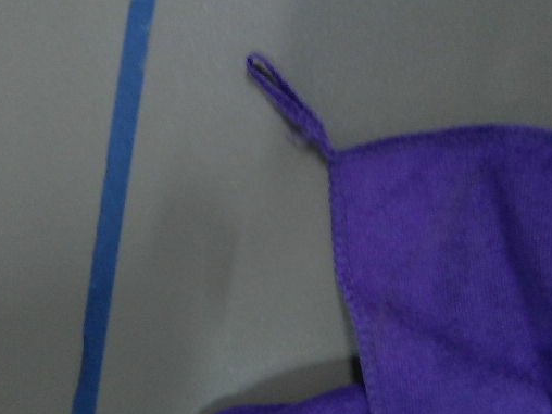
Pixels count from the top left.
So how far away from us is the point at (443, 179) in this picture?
About 0.193 meters.
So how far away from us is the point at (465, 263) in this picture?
About 0.196 meters.
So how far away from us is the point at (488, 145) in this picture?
About 0.191 meters.
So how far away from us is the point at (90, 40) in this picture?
About 0.195 meters.
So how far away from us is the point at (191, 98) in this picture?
About 0.196 meters.
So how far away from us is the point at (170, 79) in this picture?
About 0.196 meters.
